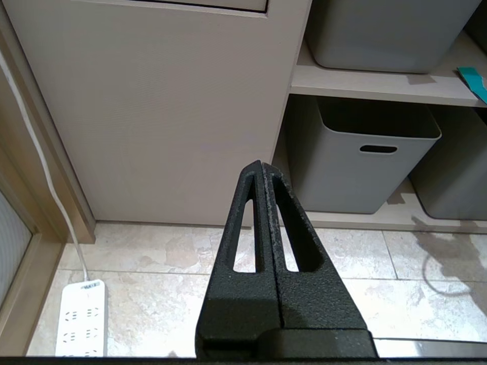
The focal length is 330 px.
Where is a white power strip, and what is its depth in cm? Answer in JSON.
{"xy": [82, 311], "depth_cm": 72.8}
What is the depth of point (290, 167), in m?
0.937
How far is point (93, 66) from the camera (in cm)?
51.7
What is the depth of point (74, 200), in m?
0.737
